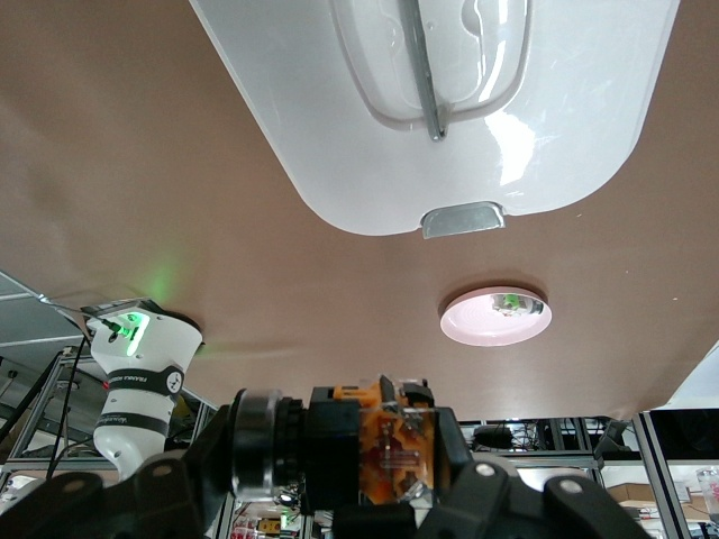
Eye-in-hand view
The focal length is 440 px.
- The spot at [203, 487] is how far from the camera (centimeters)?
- approximately 12.1 centimeters
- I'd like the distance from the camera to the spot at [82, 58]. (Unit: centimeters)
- approximately 40.5 centimeters
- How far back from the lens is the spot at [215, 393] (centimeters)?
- approximately 114.2 centimeters
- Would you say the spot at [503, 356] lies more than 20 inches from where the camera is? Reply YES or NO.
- YES
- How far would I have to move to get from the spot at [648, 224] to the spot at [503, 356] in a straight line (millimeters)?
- approximately 414 millimeters
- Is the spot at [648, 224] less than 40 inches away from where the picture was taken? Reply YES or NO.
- YES
